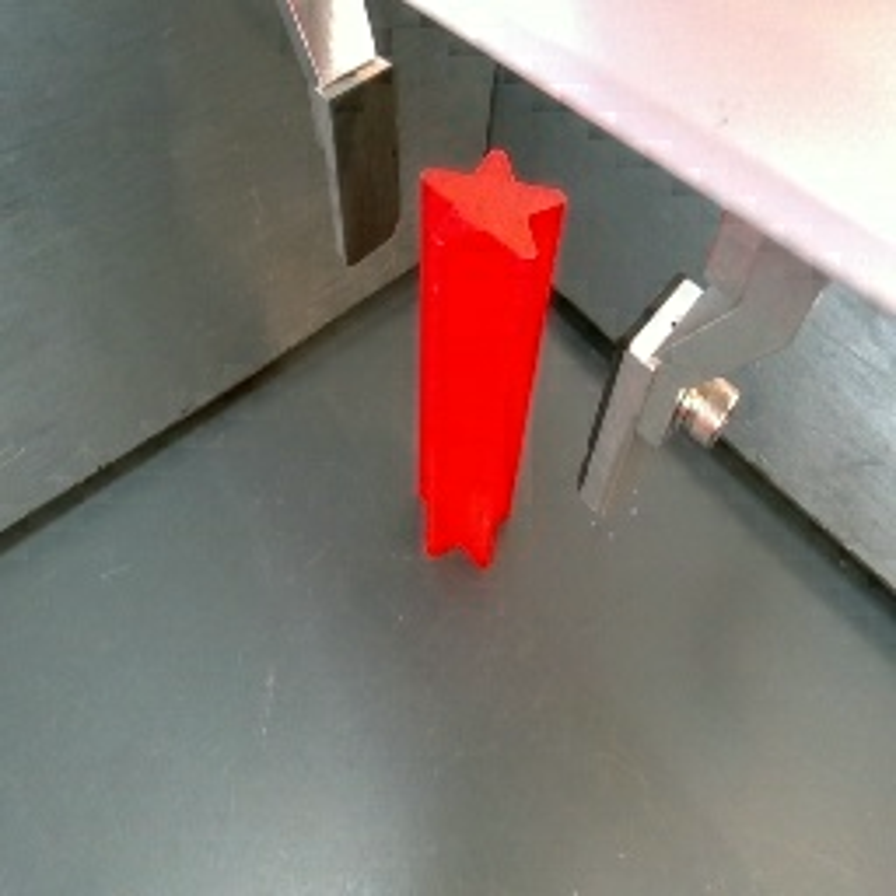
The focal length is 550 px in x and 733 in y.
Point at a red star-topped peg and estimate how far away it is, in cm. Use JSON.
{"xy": [491, 239], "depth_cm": 12.2}
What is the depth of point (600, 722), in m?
0.173
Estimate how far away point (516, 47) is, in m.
0.082
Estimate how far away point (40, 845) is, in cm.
15.2
